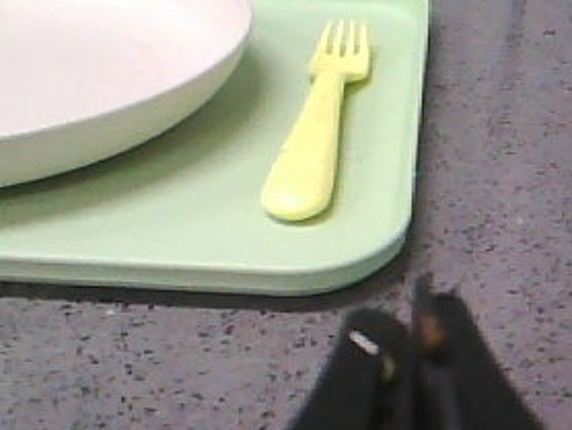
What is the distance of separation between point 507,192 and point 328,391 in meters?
0.256

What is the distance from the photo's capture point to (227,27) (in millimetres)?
419

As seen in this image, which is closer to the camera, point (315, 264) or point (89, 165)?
point (315, 264)

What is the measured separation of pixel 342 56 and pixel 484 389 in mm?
363

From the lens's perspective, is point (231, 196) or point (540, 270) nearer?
point (540, 270)

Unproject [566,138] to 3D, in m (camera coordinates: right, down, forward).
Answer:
(0.105, -0.028, 0.372)

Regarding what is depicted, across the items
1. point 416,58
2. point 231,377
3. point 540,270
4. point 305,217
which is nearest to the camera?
point 231,377

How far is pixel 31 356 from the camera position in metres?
0.274

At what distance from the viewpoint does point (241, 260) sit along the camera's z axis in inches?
11.99

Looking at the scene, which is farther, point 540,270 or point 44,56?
point 44,56

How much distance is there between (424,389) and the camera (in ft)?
0.306

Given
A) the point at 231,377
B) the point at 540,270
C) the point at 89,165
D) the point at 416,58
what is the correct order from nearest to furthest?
the point at 231,377
the point at 540,270
the point at 89,165
the point at 416,58

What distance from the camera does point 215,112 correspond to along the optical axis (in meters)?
0.398

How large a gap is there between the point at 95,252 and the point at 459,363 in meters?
0.227

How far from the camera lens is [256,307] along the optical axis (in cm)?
28.8

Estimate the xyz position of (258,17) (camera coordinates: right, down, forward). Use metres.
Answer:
(-0.014, -0.096, 0.492)

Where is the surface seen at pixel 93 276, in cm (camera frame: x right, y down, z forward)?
(-5.2, 1.6, 28.9)

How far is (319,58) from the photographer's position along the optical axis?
0.433 m

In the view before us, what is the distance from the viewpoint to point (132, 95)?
405 millimetres

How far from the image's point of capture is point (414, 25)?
0.473 meters

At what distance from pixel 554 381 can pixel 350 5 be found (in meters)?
0.290

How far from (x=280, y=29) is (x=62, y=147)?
0.595 feet
